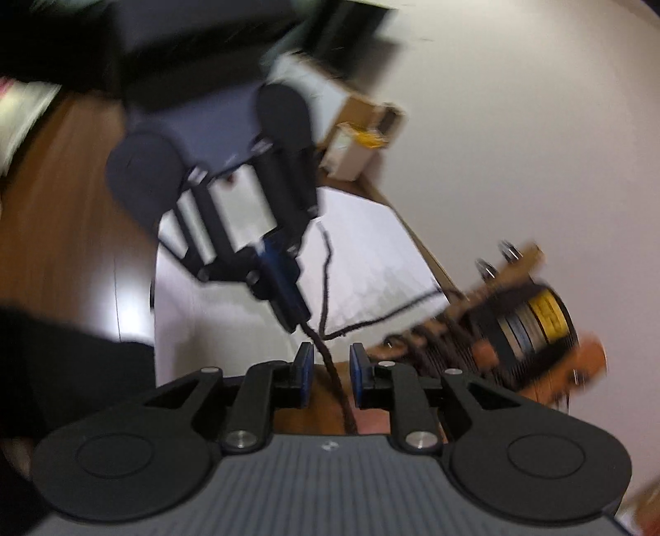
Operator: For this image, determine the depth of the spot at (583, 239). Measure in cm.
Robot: approx. 107.6 cm
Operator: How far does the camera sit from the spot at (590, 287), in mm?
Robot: approx. 1071 mm
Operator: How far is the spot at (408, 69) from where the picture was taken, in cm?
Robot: approx. 165.6 cm
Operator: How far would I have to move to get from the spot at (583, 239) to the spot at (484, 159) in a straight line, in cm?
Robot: approx. 68.5 cm
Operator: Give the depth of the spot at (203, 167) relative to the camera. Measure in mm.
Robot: approx. 148 mm
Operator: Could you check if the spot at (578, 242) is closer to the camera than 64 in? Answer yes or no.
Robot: yes
